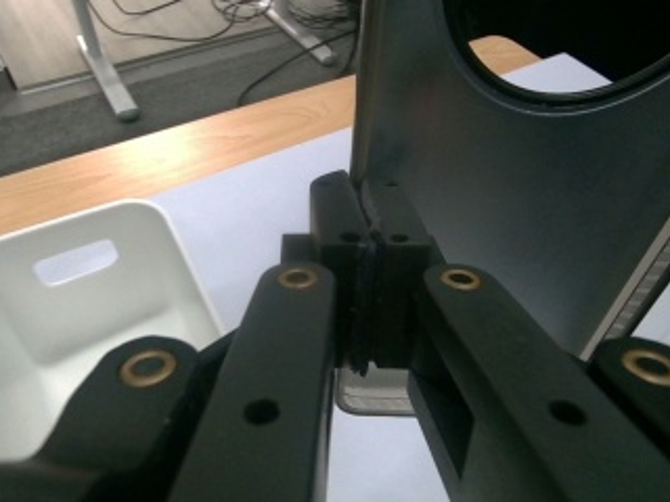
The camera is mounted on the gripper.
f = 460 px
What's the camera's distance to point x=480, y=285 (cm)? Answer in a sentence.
It's 7.7cm away.
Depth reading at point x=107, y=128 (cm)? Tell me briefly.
Approximately 138.3cm.
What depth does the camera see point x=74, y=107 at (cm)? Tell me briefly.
Roughly 142.4cm.
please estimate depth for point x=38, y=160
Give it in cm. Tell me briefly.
Looks like 126.4cm.
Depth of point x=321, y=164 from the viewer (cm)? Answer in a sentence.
Its depth is about 40.5cm.
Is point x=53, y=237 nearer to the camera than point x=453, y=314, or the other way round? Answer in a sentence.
Point x=453, y=314 is nearer the lens.
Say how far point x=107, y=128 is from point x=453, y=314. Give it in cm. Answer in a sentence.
I get 154.9cm.
